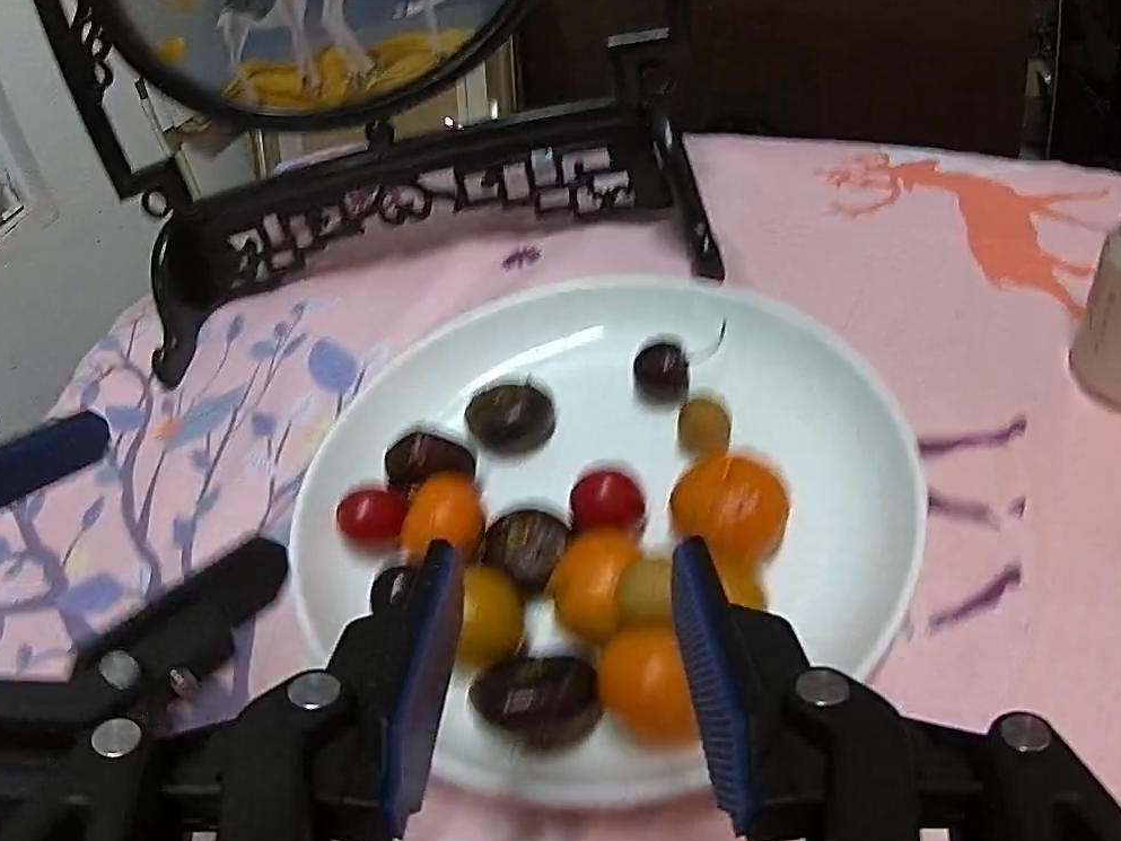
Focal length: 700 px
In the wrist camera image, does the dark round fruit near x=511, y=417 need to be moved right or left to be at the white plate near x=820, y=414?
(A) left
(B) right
B
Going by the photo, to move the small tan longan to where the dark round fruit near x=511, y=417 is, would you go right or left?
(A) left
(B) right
A
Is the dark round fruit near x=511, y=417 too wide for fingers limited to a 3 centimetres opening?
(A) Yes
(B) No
A
